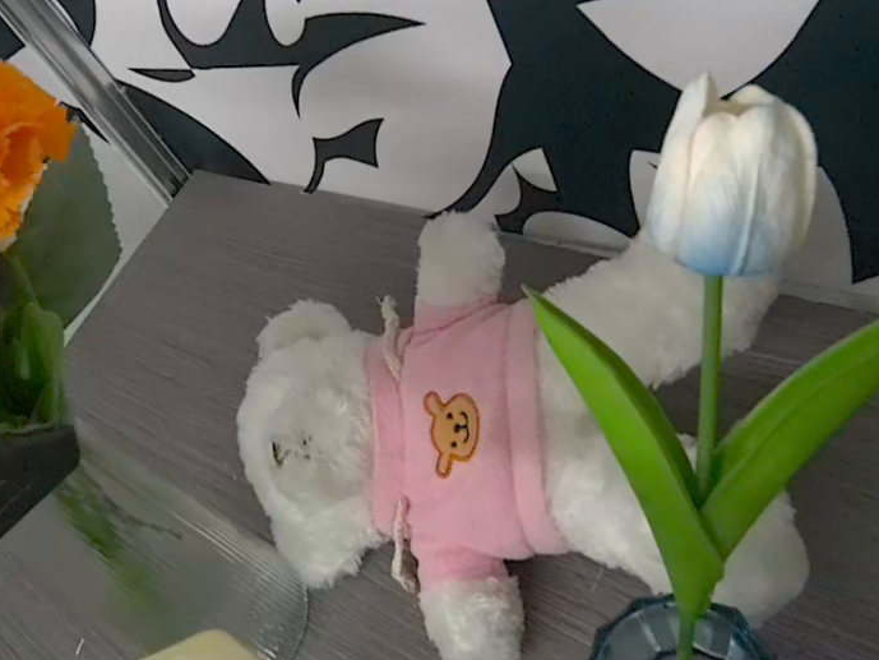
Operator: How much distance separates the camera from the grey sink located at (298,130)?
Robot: No grey sink in view, so I can't say.
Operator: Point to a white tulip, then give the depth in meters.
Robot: (731,174), 0.200 meters
